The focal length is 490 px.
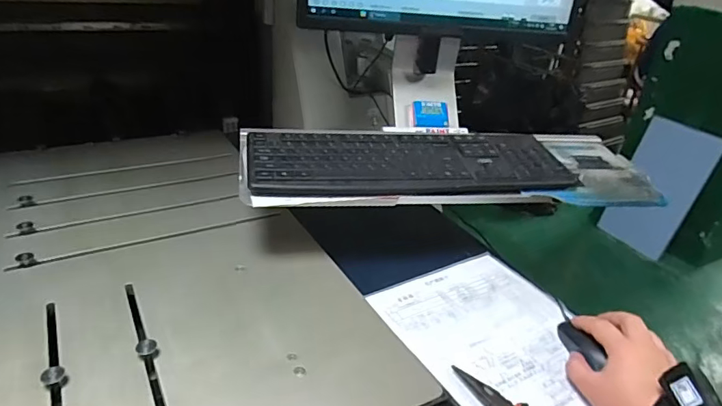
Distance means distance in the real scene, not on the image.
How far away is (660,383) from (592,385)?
60 mm

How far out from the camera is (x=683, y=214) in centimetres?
226.8

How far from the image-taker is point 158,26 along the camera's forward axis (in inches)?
46.30

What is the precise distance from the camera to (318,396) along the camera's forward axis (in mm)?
456

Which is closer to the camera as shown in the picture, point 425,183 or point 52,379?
point 52,379

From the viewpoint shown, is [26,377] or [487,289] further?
[487,289]

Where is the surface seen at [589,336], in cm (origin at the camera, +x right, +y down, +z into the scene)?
(24.1, 14.1, 51.8)

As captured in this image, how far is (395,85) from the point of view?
0.811m

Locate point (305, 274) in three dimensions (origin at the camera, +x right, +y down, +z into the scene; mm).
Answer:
(-67, 87, 596)

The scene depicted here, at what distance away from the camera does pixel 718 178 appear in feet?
7.141

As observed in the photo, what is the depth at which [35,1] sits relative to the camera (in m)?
1.113

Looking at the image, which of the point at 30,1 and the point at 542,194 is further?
the point at 30,1

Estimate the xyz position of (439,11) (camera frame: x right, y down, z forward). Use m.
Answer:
(0.116, -0.284, 0.726)

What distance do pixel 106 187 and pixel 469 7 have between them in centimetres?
63.2

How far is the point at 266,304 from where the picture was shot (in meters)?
0.544

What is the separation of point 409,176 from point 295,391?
11.92 inches

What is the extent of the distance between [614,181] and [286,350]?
0.538 m

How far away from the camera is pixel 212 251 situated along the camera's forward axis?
2.080 ft

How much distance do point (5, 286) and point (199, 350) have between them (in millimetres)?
254

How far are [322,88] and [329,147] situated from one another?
0.304 m

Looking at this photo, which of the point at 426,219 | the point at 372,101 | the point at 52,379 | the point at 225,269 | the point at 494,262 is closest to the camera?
the point at 52,379

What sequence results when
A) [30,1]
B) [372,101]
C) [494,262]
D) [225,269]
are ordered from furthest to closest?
[30,1]
[372,101]
[494,262]
[225,269]

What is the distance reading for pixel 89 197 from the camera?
75.5cm
